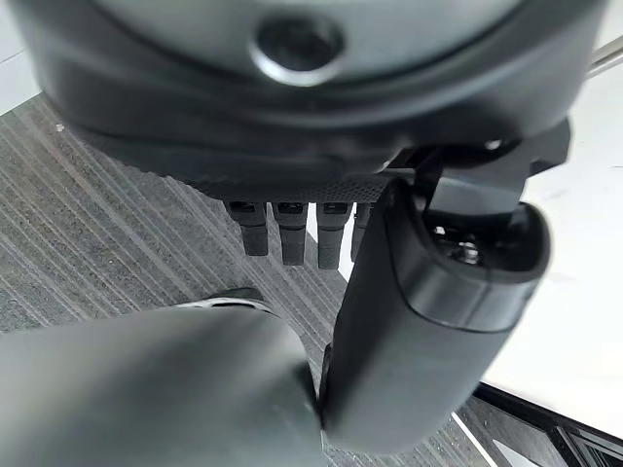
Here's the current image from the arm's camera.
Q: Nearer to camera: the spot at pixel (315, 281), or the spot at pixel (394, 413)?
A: the spot at pixel (394, 413)
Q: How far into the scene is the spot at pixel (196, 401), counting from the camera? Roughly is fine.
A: 68 millimeters
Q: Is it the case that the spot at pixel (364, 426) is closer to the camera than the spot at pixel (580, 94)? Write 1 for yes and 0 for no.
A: 1
